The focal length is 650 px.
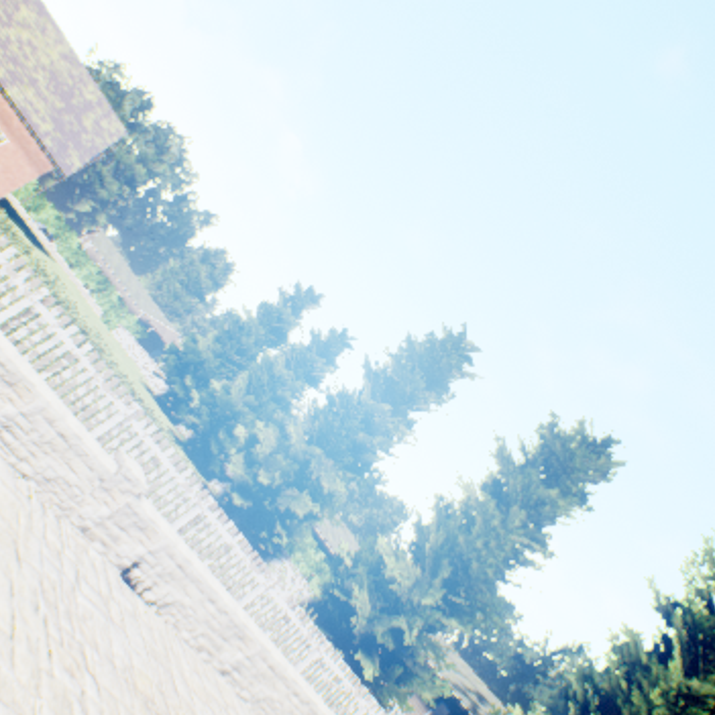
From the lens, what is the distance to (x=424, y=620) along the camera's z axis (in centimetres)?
1893

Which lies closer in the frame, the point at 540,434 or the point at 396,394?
the point at 540,434

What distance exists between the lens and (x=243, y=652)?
981 cm

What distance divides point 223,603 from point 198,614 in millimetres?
352

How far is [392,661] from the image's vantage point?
19.9 meters

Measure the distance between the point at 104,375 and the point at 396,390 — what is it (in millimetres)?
18855

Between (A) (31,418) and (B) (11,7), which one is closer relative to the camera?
(A) (31,418)

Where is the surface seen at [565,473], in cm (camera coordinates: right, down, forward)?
(670, 372, 2106)

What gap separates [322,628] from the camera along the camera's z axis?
19.4m

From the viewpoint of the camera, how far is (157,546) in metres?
8.68

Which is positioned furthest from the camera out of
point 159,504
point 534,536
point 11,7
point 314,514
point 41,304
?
point 11,7

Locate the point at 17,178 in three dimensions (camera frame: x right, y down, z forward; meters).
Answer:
(-16.40, -8.68, 31.34)

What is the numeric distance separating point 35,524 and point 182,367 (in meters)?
34.1

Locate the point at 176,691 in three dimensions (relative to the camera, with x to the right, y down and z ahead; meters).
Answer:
(-2.06, 3.80, 7.55)

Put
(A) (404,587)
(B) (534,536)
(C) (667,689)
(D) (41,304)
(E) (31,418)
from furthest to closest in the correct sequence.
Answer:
(B) (534,536)
(A) (404,587)
(C) (667,689)
(D) (41,304)
(E) (31,418)

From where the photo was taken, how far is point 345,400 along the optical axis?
1090 inches

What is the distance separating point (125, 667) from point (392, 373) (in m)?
23.5

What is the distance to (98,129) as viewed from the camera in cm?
3528

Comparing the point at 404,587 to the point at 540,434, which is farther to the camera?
the point at 540,434

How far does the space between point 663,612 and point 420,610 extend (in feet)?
21.7

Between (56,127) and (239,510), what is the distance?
827 inches

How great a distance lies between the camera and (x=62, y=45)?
34370mm

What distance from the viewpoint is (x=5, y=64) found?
99.4 feet
